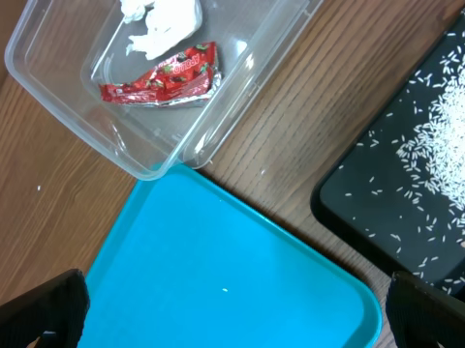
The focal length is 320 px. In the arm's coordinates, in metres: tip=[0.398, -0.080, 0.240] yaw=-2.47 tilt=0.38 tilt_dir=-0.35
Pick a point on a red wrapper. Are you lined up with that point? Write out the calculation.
Red wrapper: at (181, 82)
Going straight down, the gripper lands at: (284, 181)
Error right in the picture ≈ -0.106 m
Error up in the picture ≈ 0.103 m
Picture right, in the arm's axes = (cos(yaw), sin(yaw)) = (cos(-2.47), sin(-2.47)) = (-0.783, -0.622)
Picture up, in the arm's axes = (-sin(yaw), cos(yaw)) = (0.622, -0.783)
Move = error right × picture right + error up × picture up = -0.106 × (-0.783, -0.622) + 0.103 × (0.622, -0.783) = (0.147, -0.015) m
New position = tip + move = (0.398, -0.080) + (0.147, -0.015) = (0.545, -0.095) m
Distance to move = √(0.147² + (-0.015)²) = 0.148 m
Lined up (within 0.02 m)? 0.148 ≥ 0.02, so no
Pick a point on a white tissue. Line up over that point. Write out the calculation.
White tissue: at (174, 15)
Going straight down, the gripper lands at: (284, 181)
Error right in the picture ≈ -0.107 m
Error up in the picture ≈ 0.166 m
Picture right, in the arm's axes = (cos(yaw), sin(yaw)) = (cos(-2.47), sin(-2.47)) = (-0.783, -0.622)
Picture up, in the arm's axes = (-sin(yaw), cos(yaw)) = (0.622, -0.783)
Move = error right × picture right + error up × picture up = -0.107 × (-0.783, -0.622) + 0.166 × (0.622, -0.783) = (0.187, -0.063) m
New position = tip + move = (0.398, -0.080) + (0.187, -0.063) = (0.585, -0.143) m
Distance to move = √(0.187² + (-0.063)²) = 0.197 m
Lined up before moving (within 0.02 m)? 0.197 ≥ 0.02, so no
